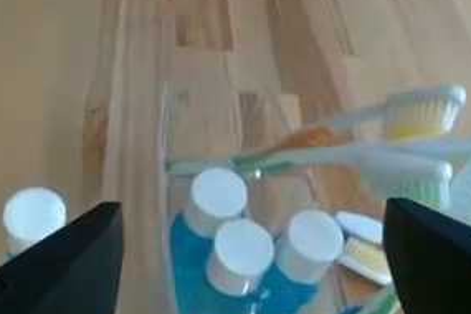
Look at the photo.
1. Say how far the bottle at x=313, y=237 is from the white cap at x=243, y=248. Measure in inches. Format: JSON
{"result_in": 1.1}
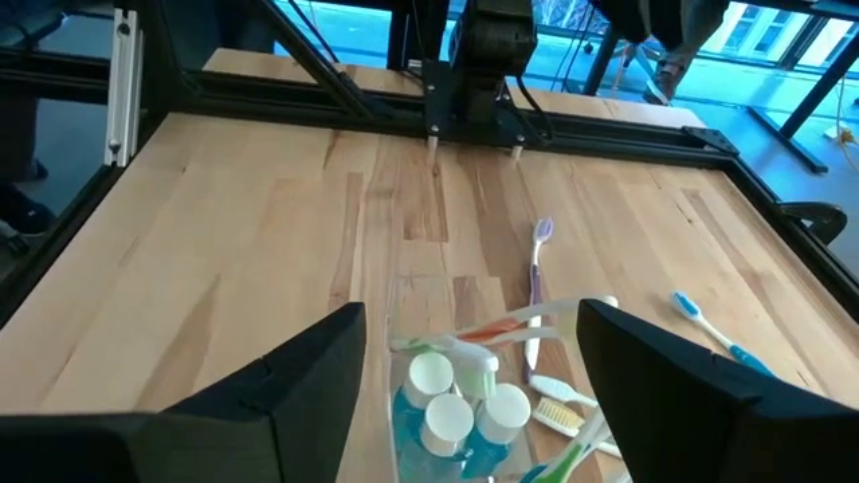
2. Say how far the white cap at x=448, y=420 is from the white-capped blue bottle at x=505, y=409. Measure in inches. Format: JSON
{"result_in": 1.1}
